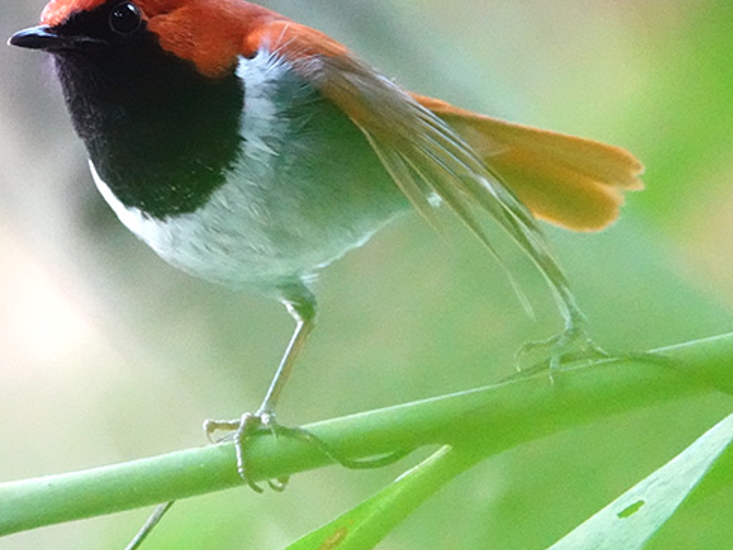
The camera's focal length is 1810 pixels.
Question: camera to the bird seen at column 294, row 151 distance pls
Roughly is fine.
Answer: 38 cm.

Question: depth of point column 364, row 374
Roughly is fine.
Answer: 42 cm.

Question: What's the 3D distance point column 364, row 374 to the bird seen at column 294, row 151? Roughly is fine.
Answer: 7 cm.

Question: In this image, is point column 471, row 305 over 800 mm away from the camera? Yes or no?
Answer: No.

